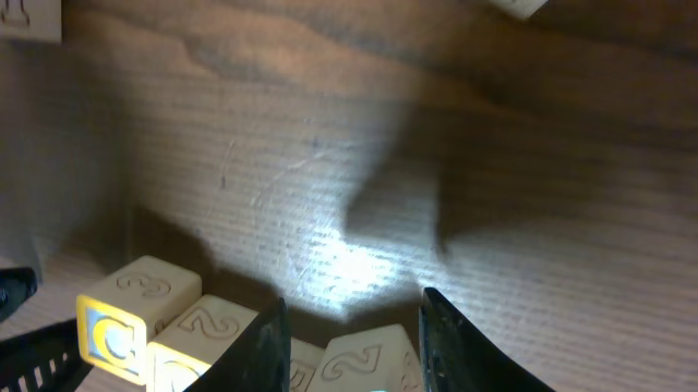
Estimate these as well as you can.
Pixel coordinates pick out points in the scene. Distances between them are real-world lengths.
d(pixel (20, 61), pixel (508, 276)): 0.20 m
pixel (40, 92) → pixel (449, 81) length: 0.16 m
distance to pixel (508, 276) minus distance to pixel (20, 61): -0.03 m
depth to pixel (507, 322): 0.11 m
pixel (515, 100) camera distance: 0.10 m
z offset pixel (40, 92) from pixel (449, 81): 0.04 m
